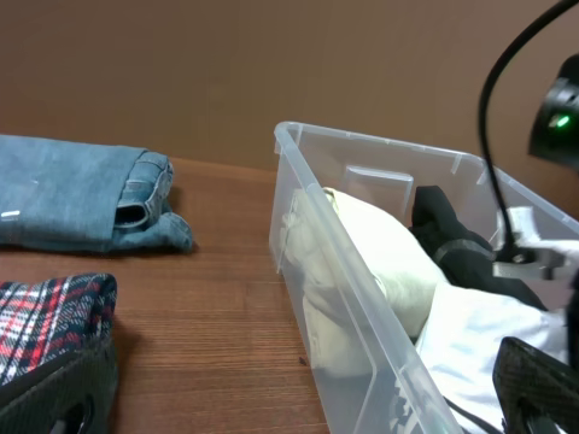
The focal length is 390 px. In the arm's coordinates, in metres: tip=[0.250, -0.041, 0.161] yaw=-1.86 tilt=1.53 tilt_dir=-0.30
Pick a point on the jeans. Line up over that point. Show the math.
Jeans: at (42, 192)
Spot straight below the gripper: below the image
Offset right in the image ≈ -0.218 m
Offset up in the image ≈ 0.256 m
Image right, in the arm's axes = (cos(yaw), sin(yaw)) = (cos(-1.86), sin(-1.86)) = (-0.285, -0.958)
Image up, in the arm's axes = (-sin(yaw), cos(yaw)) = (0.958, -0.285)
Move = offset right × image right + offset up × image up = -0.218 × (-0.285, -0.958) + 0.256 × (0.958, -0.285) = (0.307, 0.136) m
Target = tip + move = (0.250, -0.041) + (0.307, 0.136) = (0.557, 0.095) m
Distance to move = √(0.307² + 0.136²) = 0.336 m
Lined up to begin with (within 0.02 m)? 0.336 ≥ 0.02, so no
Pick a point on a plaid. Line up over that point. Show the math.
Plaid: at (5, 326)
Spot straight below the gripper: below the image
Offset right in the image ≈ -0.144 m
Offset up in the image ≈ 0.094 m
Image right, in the arm's axes = (cos(yaw), sin(yaw)) = (cos(-1.86), sin(-1.86)) = (-0.285, -0.958)
Image up, in the arm's axes = (-sin(yaw), cos(yaw)) = (0.958, -0.285)
Move = offset right × image right + offset up × image up = -0.144 × (-0.285, -0.958) + 0.094 × (0.958, -0.285) = (0.131, 0.111) m
Target = tip + move = (0.250, -0.041) + (0.131, 0.111) = (0.381, 0.070) m
Distance to move = √(0.131² + 0.111²) = 0.172 m
Lined up to begin with (within 0.02 m)? 0.172 ≥ 0.02, so no
